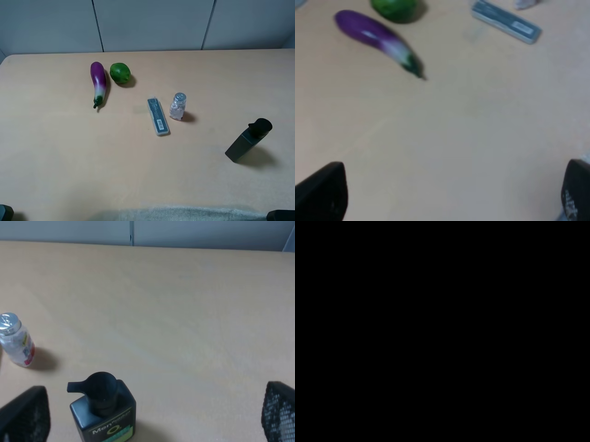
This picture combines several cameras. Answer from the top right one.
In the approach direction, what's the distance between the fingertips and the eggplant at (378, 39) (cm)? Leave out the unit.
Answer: 38.0
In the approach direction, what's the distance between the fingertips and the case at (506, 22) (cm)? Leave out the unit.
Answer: 40.3
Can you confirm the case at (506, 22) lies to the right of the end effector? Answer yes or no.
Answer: Yes.
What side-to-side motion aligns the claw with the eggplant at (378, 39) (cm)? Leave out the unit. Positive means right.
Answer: -11.2
